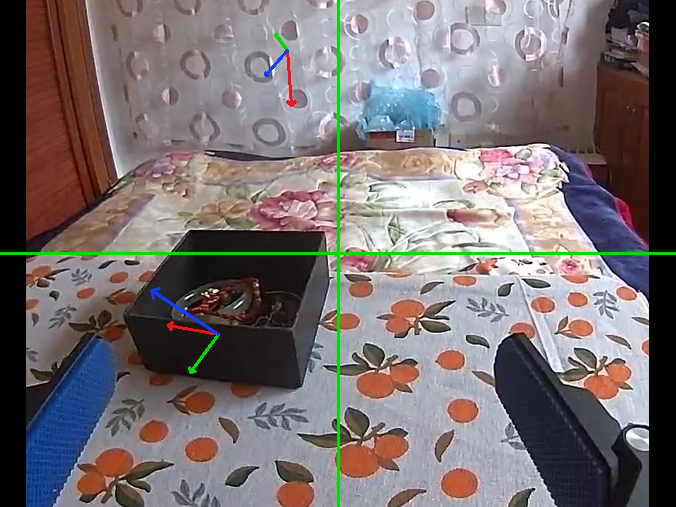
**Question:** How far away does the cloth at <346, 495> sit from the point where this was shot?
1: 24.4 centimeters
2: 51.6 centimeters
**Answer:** 1

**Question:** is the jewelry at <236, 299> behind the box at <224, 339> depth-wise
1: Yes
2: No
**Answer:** 1

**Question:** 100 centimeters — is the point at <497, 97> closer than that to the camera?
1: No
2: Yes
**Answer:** 1

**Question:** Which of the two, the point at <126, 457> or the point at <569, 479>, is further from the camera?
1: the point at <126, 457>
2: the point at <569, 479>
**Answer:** 1

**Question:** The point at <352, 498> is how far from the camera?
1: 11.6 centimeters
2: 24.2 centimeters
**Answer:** 2

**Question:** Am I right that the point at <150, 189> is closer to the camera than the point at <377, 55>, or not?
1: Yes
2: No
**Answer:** 1

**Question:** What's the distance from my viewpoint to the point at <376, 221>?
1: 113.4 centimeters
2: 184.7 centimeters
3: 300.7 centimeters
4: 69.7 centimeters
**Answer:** 1

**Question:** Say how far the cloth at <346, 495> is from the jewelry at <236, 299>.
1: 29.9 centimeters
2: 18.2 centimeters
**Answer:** 2

